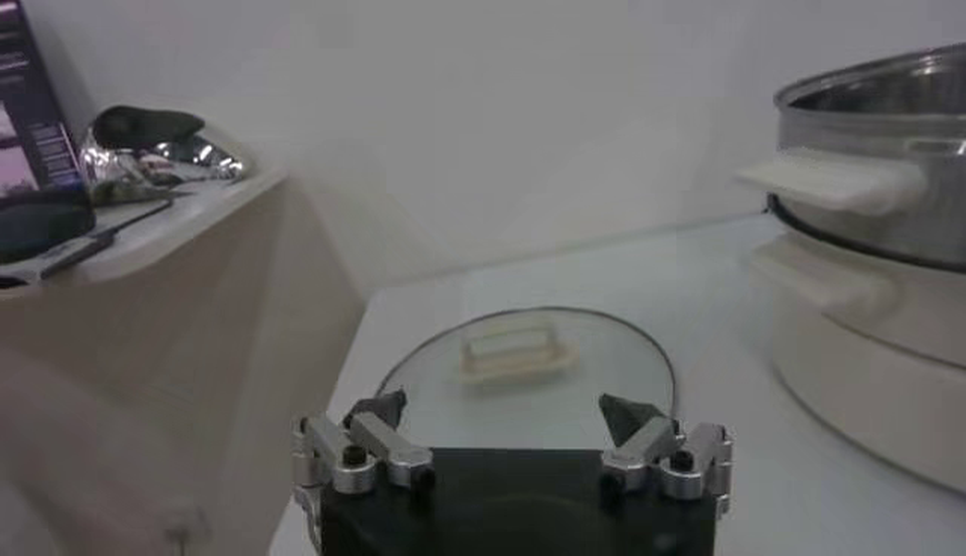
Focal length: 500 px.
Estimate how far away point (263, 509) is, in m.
0.924
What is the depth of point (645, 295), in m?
0.574
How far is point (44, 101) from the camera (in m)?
0.609
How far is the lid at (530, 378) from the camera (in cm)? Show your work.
Physical span ≈ 28.1 cm
Edges: (387, 378), (673, 378)
Apparent span = 673 - 387 = 286 px
Depth = focal length · physical span / apparent span = 500 · 28.1 / 286 = 49.1 cm
